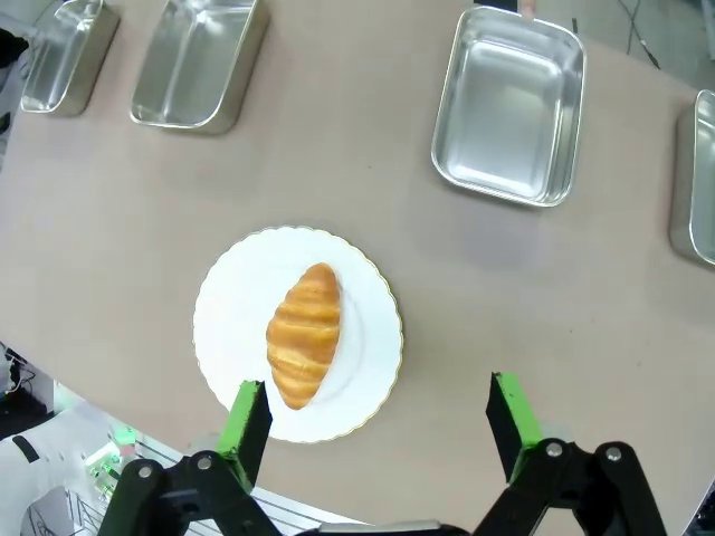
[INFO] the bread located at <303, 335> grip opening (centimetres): 6.5
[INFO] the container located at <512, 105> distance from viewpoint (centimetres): 36.3
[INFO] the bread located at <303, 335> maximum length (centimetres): 12.7
